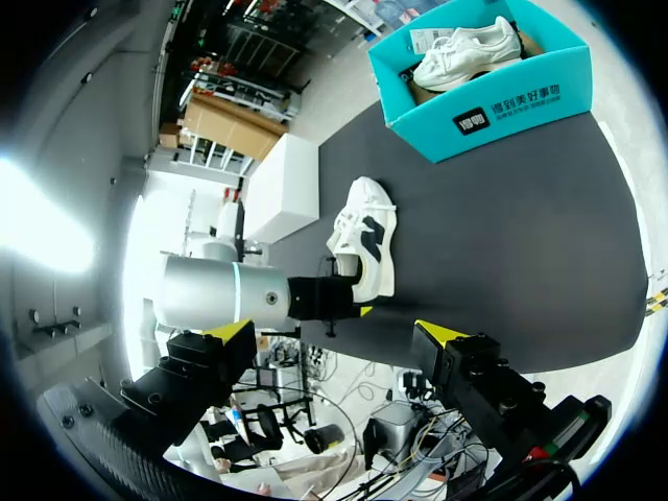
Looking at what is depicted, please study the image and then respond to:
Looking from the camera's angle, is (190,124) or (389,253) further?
(190,124)

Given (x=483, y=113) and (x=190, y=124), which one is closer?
(x=483, y=113)

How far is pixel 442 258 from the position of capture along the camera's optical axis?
1.231 ft

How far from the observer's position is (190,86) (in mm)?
2848

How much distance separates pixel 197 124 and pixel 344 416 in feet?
14.255

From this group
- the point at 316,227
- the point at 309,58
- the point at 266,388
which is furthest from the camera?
the point at 309,58

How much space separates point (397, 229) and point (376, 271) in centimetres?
10.8

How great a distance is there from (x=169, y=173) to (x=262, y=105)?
2.819 m

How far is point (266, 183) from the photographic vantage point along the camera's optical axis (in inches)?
29.58

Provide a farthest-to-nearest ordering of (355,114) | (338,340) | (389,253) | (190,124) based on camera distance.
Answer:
(190,124) > (355,114) > (338,340) > (389,253)

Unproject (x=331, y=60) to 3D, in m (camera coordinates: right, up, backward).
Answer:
(-0.065, 2.907, -2.541)

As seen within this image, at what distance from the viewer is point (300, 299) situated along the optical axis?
1.040ft

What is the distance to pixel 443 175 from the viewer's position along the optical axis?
0.388 meters

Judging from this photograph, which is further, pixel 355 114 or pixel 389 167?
pixel 355 114

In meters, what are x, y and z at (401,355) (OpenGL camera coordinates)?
(0.138, -0.229, -0.410)

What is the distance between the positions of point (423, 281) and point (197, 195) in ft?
17.406

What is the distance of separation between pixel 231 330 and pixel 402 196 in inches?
17.69

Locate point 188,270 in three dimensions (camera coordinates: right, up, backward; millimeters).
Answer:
(-177, -30, -223)

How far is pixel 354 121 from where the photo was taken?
24.81 inches

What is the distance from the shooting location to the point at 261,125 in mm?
3076

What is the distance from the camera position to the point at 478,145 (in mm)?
321

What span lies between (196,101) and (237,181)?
2704 millimetres

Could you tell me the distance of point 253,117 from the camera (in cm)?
289.2
